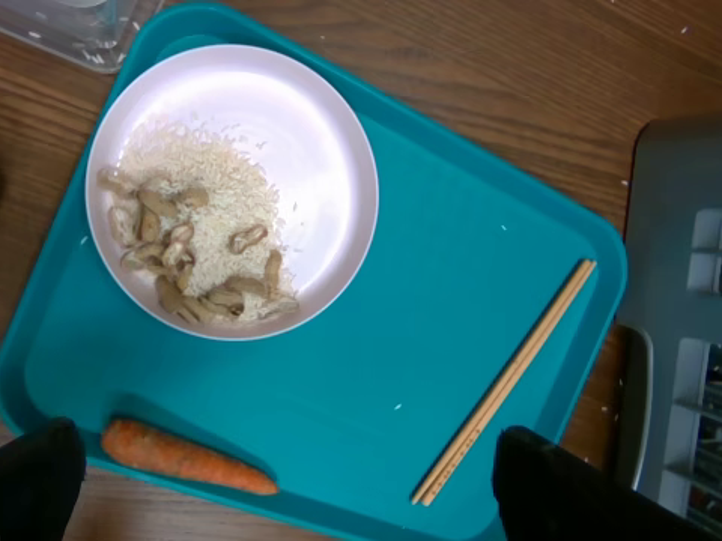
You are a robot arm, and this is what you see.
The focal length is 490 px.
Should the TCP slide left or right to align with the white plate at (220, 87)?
left
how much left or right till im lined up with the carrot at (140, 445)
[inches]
left by 3.7 inches
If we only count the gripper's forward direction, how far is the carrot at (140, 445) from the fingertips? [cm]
15.5 centimetres
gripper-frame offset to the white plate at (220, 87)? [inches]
left by 1.8 inches; up by 1.6 inches; forward by 10.3 inches
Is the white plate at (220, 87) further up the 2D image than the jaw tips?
yes
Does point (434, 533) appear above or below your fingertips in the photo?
below
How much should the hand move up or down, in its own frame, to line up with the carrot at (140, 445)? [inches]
down by 6.3 inches
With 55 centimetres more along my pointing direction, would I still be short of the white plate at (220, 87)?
no
